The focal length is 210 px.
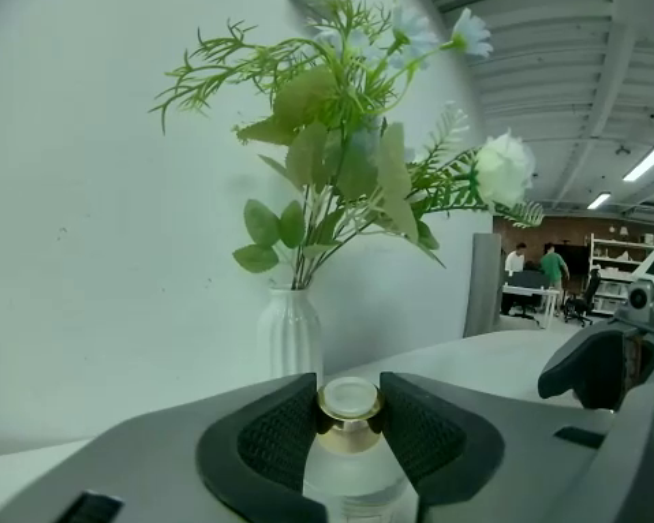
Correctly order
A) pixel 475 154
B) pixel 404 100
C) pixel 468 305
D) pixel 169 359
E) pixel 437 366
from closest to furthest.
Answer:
1. pixel 475 154
2. pixel 169 359
3. pixel 437 366
4. pixel 404 100
5. pixel 468 305

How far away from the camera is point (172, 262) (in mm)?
158

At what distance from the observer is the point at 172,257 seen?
15.7cm

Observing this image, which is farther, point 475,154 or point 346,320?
point 346,320

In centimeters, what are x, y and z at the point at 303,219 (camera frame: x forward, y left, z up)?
(15.8, 1.8, 3.3)

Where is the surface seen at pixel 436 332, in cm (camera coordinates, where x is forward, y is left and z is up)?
(59.7, -35.8, -23.3)

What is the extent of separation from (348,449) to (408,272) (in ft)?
1.29

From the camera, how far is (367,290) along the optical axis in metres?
0.33

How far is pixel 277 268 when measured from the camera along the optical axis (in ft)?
0.60

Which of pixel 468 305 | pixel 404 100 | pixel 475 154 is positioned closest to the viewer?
pixel 475 154

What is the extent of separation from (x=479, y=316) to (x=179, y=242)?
4.025 feet

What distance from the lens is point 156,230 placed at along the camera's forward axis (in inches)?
5.80

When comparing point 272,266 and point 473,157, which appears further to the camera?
point 272,266

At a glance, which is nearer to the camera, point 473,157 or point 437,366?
point 473,157

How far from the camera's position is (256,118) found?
0.630 ft

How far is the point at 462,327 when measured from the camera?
0.91m

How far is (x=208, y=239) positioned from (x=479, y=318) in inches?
47.57

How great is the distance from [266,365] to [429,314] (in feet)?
1.67

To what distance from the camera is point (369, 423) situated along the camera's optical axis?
7.2 centimetres

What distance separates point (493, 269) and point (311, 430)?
1.15m

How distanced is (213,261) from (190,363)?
101 millimetres

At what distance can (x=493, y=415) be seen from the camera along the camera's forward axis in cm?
3.9

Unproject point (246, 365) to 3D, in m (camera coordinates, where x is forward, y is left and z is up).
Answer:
(0.201, 0.089, -0.110)
